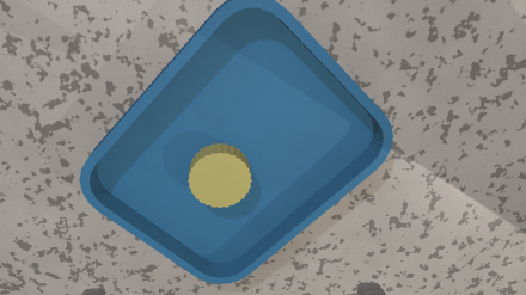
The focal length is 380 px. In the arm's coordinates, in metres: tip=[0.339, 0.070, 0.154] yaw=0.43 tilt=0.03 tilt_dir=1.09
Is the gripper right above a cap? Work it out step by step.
Cap: pixel (219, 176)
Where the gripper would land: (226, 181)
Error right in the picture ~ -0.004 m
Error up in the picture ~ 0.004 m
Picture right, in the arm's axes = (cos(yaw), sin(yaw)) = (cos(0.43), sin(0.43)) = (0.909, 0.417)
Picture up, in the arm's axes = (-sin(yaw), cos(yaw)) = (-0.417, 0.909)
Move = error right * picture right + error up * picture up = -0.004 * (0.909, 0.417) + 0.004 * (-0.417, 0.909) = (-0.005, 0.002) m
Target = tip + move = (0.339, 0.070) + (-0.005, 0.002) = (0.334, 0.072) m
Length of the move = sqrt((-0.005)**2 + 0.002**2) = 0.005 m
Lined up (within 0.02 m)? 0.005 < 0.02, so yes
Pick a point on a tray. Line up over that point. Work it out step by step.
Tray: pixel (251, 114)
Where the gripper would land: (226, 181)
Error right in the picture ~ 0.015 m
Error up in the picture ~ 0.034 m
Picture right, in the arm's axes = (cos(yaw), sin(yaw)) = (cos(0.43), sin(0.43)) = (0.909, 0.417)
Picture up, in the arm's axes = (-sin(yaw), cos(yaw)) = (-0.417, 0.909)
Move = error right * picture right + error up * picture up = 0.015 * (0.909, 0.417) + 0.034 * (-0.417, 0.909) = (-0.001, 0.037) m
Target = tip + move = (0.339, 0.070) + (-0.001, 0.037) = (0.338, 0.107) m
Length of the move = sqrt((-0.001)**2 + 0.037**2) = 0.037 m
Lined up before moving (within 0.02 m)? 0.037 >= 0.02, so no
